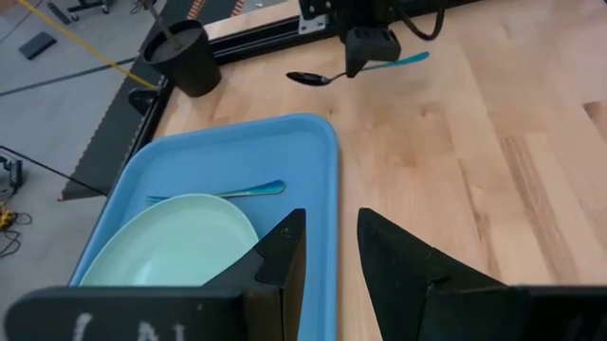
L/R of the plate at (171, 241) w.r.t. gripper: left
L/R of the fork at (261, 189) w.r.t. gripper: left
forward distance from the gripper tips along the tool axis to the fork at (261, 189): 0.287 meters
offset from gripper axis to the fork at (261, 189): 0.072 meters left, 0.107 meters down
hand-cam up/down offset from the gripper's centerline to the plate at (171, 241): 0.171 meters down
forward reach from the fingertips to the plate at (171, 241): 0.260 meters
